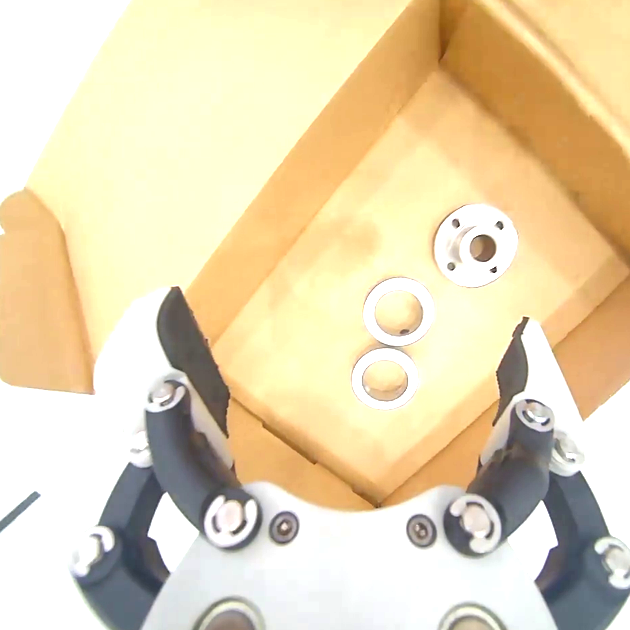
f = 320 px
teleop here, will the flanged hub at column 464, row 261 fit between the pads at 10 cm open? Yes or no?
yes
